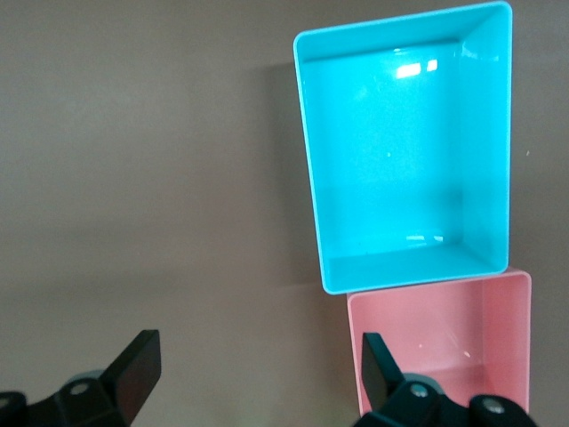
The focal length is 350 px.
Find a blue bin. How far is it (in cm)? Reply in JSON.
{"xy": [405, 95], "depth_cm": 49.0}
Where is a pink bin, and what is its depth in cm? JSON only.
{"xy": [459, 333], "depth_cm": 57.5}
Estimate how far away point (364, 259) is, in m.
0.536
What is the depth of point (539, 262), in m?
0.546
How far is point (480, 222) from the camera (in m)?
0.484
